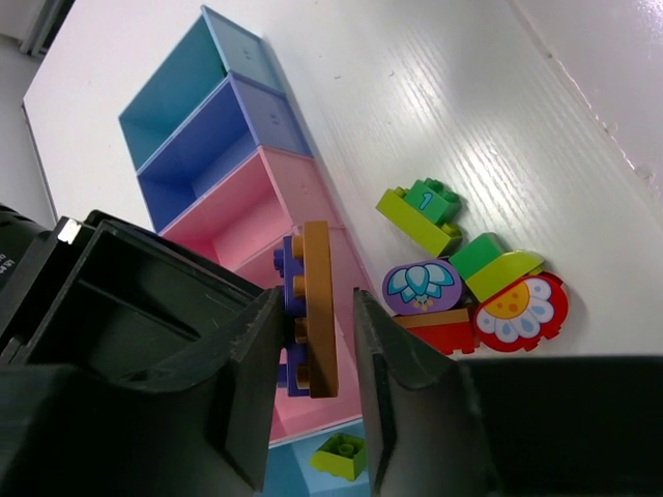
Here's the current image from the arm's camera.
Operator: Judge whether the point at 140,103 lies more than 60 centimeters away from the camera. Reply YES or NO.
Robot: NO.
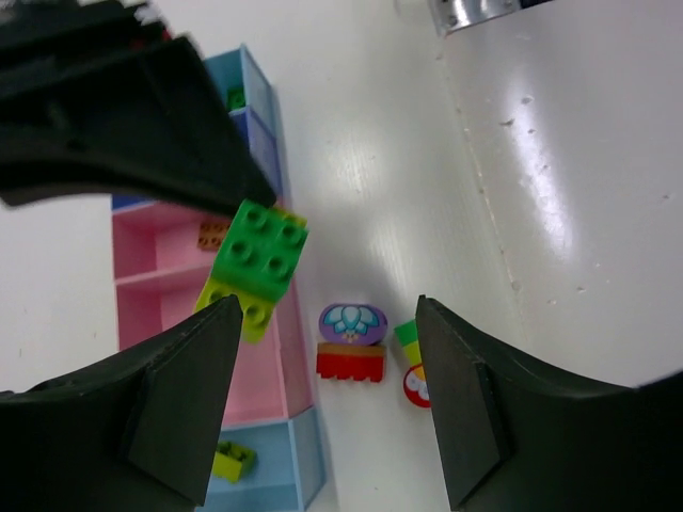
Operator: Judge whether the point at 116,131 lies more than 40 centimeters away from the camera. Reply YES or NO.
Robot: NO.
